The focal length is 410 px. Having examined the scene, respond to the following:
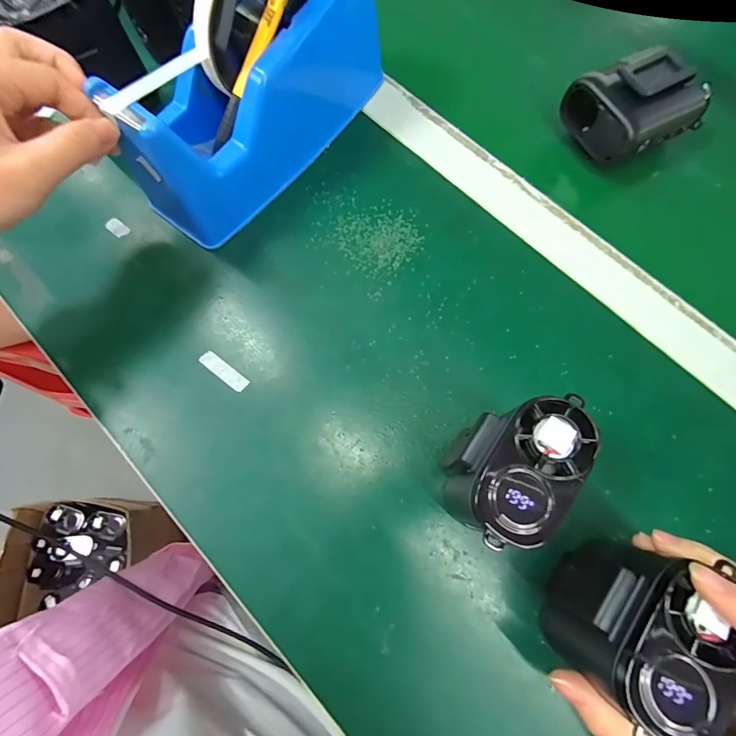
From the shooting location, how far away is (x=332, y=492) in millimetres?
257

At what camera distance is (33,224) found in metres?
0.303

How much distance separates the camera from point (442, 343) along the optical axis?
0.277 metres

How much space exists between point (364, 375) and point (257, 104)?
0.592ft

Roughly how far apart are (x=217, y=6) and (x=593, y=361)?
30.9 centimetres

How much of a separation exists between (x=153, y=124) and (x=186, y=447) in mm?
184

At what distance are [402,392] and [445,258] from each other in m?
0.104

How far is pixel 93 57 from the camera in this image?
0.280m

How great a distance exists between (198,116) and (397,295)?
0.184 meters

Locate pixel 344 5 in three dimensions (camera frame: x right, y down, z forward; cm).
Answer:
(-1.5, -23.4, 26.5)

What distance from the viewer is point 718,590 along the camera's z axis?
0.151 meters

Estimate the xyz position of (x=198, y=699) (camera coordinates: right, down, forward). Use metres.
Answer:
(-0.110, 0.215, 0.267)

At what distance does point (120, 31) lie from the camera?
29.4cm

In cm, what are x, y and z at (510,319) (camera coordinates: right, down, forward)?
(9.8, -3.3, 28.1)

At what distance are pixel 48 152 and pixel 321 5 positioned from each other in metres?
0.182

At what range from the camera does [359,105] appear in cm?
32.8

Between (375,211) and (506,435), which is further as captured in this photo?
(375,211)

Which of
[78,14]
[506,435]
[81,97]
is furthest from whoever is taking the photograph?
[78,14]

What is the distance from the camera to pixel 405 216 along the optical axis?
306mm

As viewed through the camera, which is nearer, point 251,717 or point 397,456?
point 397,456

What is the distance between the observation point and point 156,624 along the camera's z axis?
0.265 meters

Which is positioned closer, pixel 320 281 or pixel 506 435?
pixel 506 435

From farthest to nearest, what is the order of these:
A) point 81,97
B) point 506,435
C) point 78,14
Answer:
1. point 78,14
2. point 81,97
3. point 506,435
